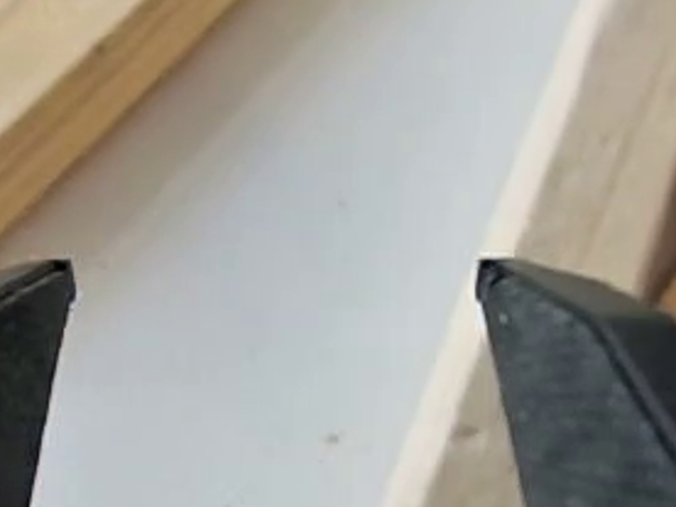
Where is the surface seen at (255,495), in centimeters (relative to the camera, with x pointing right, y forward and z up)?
(-1.3, 12.0, -3.9)

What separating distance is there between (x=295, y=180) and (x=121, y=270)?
38 mm

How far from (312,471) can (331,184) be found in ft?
0.179

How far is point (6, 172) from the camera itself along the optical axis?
0.440 feet

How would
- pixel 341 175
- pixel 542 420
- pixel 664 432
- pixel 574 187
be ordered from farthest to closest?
pixel 341 175
pixel 574 187
pixel 542 420
pixel 664 432

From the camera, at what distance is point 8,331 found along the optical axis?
0.080 meters

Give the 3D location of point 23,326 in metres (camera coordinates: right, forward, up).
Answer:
(-0.037, 0.085, -0.009)

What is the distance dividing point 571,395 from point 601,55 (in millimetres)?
73

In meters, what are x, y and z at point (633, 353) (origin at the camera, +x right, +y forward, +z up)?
(0.027, 0.070, -0.009)

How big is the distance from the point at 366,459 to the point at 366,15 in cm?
9.6

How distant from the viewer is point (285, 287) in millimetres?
136

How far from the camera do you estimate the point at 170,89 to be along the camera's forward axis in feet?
0.518

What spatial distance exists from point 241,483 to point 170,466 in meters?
0.013

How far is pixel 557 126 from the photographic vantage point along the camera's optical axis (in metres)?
0.124

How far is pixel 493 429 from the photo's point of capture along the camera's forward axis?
0.100 m

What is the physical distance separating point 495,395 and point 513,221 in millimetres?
28

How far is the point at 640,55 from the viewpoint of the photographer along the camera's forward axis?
128 mm

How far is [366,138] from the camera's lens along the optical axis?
150 mm

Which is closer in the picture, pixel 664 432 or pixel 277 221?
pixel 664 432

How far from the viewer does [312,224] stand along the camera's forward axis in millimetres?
142

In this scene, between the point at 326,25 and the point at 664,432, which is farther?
the point at 326,25

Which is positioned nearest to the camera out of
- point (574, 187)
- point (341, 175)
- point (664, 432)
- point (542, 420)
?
point (664, 432)
